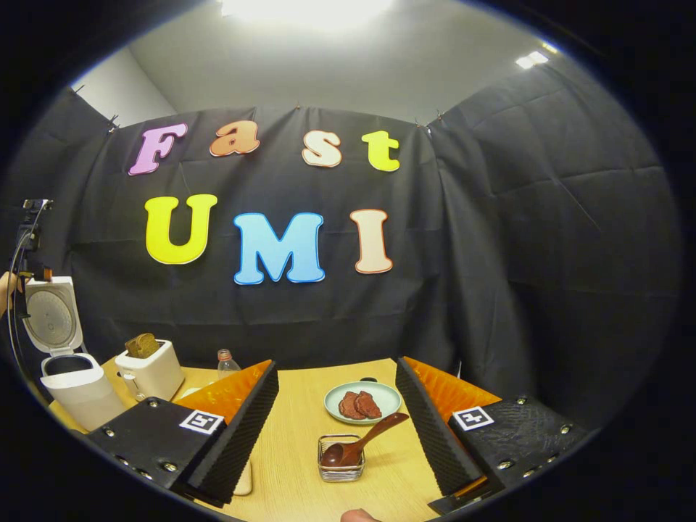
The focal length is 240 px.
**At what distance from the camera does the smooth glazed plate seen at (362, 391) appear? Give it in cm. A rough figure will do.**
52

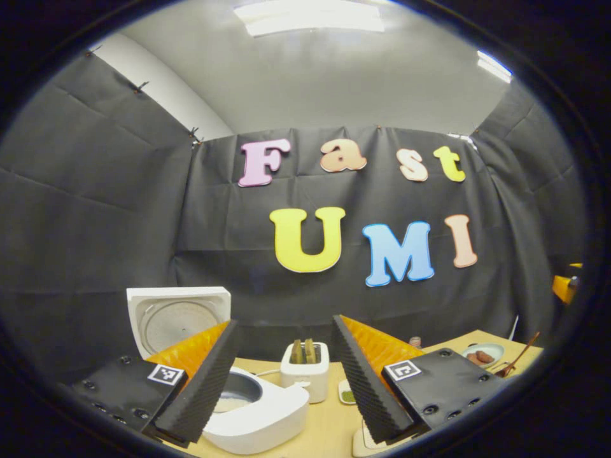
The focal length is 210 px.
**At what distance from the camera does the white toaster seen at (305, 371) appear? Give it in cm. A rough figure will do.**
41

